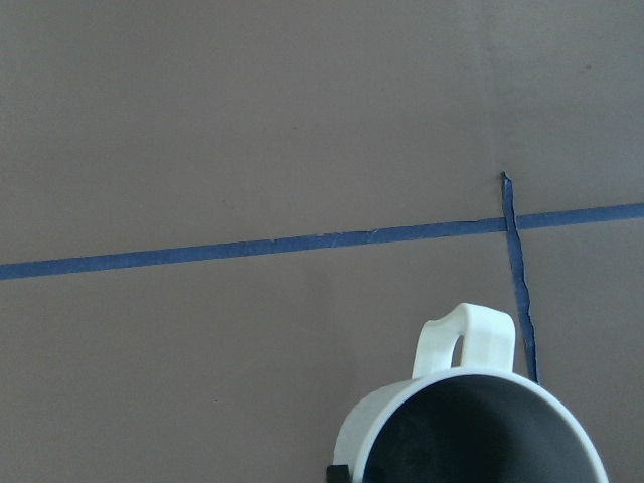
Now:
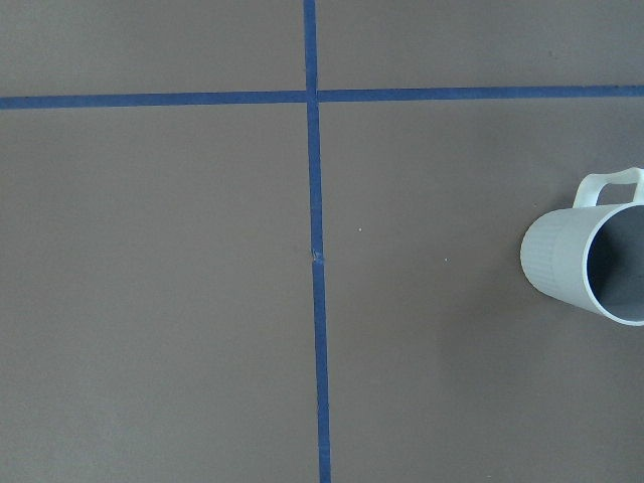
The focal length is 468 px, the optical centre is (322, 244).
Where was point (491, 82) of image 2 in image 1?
[148, 244]
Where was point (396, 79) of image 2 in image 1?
[22, 252]
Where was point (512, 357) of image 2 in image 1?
out of view
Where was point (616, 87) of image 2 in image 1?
[313, 237]
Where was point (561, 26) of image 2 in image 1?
[236, 170]
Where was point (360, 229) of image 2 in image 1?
out of view
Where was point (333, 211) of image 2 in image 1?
out of view
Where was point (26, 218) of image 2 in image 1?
out of view
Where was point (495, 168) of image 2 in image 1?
[158, 356]
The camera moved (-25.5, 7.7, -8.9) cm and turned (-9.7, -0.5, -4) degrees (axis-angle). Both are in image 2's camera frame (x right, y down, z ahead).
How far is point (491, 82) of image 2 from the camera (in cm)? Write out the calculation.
In image 1: (148, 244)
Lens distortion: small
Corrected for the turn = (148, 244) rotated by (9.7, 0.5, 4) degrees = (153, 152)
Parallax in x = 153 − 491 = -338 px
Pixels from centre = 153 − 322 = -169 px
Depth = (focal length × move right − pixels from centre × move ahead) ÷ parallax = (468 × (-25.5) − (-169) × (-8.9)) ÷ (-338) = (-11934 − 1504.1) ÷ (-338) = -13438.1 ÷ (-338) = 39.8 cm
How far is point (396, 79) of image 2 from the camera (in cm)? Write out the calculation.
In image 1: (22, 252)
Lens distortion: small
Corrected for the turn = (22, 252) rotated by (9.7, 0.5, 4) degrees = (26, 151)
Parallax in x = 26 − 396 = -370 px
Pixels from centre = 26 − 322 = -296 px
Depth = (focal length × move right − pixels from centre × move ahead) ÷ parallax = (468 × (-25.5) − (-296) × (-8.9)) ÷ (-370) = (-11934 − 2634.4) ÷ (-370) = -14568.4 ÷ (-370) = 39.4 cm
